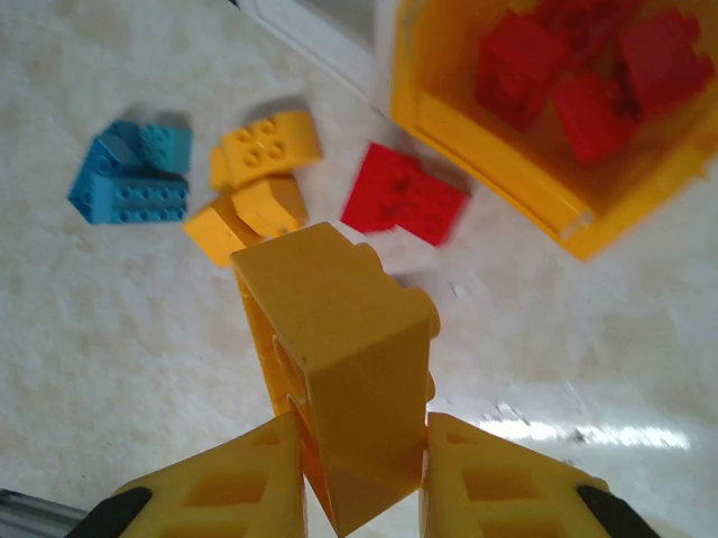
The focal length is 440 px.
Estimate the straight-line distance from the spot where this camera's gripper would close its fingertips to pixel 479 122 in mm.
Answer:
157

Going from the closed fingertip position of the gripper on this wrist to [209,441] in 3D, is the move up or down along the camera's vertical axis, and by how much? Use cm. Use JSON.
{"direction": "down", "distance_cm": 10.9}

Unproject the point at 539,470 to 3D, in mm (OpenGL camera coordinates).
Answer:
(28, -31, -69)

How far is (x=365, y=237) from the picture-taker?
0.281 meters

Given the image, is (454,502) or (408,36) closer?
(454,502)

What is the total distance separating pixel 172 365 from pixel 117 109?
225 millimetres

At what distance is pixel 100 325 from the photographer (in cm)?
42.8

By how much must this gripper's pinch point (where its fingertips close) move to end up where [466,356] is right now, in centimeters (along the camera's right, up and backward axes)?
(6.3, -1.4, -16.8)

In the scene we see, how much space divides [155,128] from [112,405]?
0.280m

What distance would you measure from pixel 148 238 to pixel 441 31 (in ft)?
0.972

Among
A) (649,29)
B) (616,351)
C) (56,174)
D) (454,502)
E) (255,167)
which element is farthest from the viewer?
(56,174)

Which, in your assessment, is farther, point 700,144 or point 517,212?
point 517,212

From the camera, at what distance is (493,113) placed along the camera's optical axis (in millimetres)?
229

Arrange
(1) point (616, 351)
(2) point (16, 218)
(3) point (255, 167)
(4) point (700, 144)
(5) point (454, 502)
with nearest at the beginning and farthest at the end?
1. (5) point (454, 502)
2. (4) point (700, 144)
3. (1) point (616, 351)
4. (3) point (255, 167)
5. (2) point (16, 218)

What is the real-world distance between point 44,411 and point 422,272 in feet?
1.615

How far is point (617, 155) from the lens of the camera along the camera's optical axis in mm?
207

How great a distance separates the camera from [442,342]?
26.6 cm

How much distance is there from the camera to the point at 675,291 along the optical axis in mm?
208

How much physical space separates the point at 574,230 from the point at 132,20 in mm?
366

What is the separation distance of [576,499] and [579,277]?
189mm

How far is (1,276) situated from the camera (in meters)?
0.505

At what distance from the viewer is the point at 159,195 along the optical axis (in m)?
0.321

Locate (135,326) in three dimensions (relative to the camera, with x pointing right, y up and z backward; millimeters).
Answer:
(-205, -49, -402)

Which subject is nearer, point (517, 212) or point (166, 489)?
point (166, 489)

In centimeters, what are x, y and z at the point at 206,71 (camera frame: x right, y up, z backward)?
(-11.1, 14.9, -32.1)

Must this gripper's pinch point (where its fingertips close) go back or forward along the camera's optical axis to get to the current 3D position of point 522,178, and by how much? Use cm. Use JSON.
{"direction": "forward", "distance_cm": 10.2}

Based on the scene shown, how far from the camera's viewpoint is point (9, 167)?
463 millimetres
